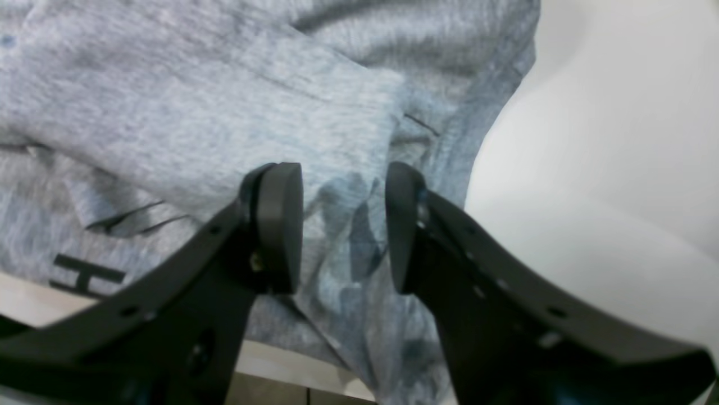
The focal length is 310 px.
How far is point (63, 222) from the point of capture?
142mm

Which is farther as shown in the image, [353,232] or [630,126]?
[630,126]

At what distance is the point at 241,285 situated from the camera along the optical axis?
0.275 feet

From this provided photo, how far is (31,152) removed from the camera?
140 millimetres

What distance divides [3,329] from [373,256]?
0.620ft

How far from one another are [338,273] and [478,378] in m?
0.077

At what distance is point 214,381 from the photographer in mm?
72

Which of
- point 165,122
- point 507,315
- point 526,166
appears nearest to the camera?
point 507,315

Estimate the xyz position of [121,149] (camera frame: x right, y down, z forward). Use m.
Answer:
(-0.099, -0.022, 0.127)

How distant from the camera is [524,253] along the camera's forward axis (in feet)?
0.629

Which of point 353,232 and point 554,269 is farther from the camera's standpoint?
point 554,269

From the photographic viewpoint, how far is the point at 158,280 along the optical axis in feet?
0.205

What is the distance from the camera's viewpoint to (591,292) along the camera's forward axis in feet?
0.659

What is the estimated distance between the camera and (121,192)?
13.7cm

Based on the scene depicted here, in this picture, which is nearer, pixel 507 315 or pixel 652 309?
pixel 507 315

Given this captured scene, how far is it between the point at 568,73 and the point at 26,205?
0.299m

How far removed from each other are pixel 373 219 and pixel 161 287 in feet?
0.289

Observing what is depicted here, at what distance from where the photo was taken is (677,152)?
20.0 cm

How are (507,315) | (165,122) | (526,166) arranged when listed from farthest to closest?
(526,166)
(165,122)
(507,315)

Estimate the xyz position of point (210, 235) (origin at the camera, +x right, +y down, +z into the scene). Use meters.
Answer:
(-0.038, 0.008, 0.077)

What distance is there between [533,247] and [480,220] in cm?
4.0

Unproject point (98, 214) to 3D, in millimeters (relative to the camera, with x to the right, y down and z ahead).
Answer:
(-112, 5, 131)

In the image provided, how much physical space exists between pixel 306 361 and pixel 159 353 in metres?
0.137
